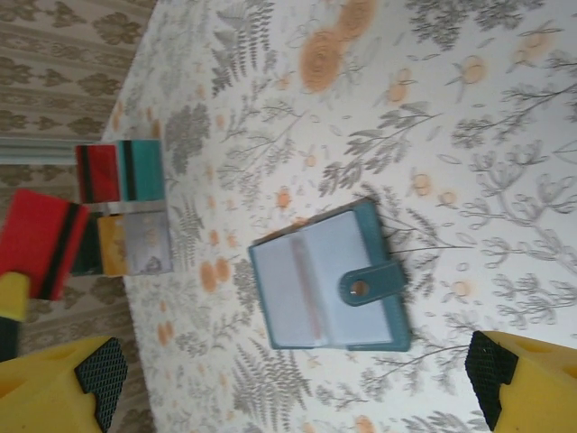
<question>What is the distance between the camera and the red card at (42, 230), in cm? Digits only.</question>
<answer>28.9</answer>
<question>Which way is the red card at (42, 230) from the fingertips, left or right, and how far, in cm? Digits only. Count left as positive.</question>
<answer>20.6</answer>
